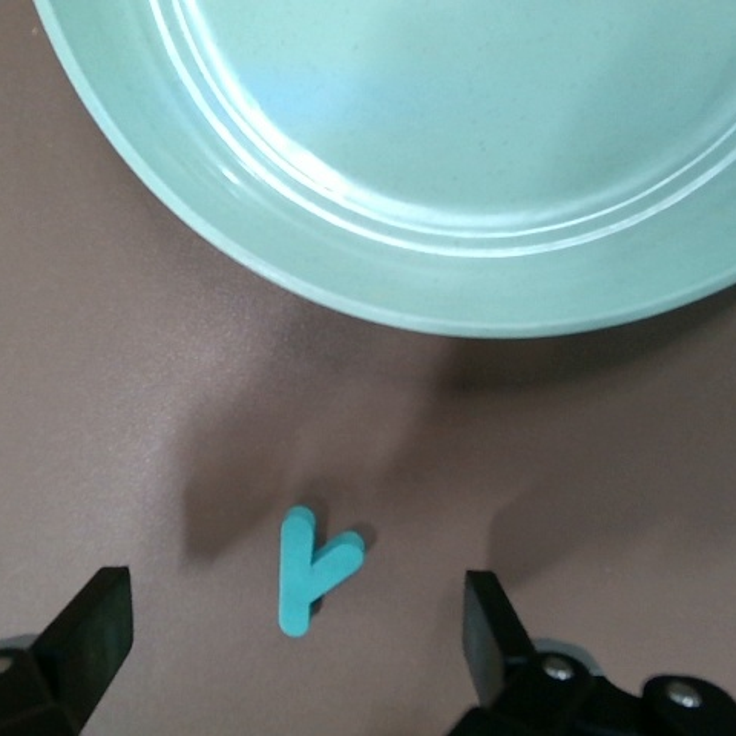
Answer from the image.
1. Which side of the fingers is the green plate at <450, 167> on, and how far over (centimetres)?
3.6 cm right.
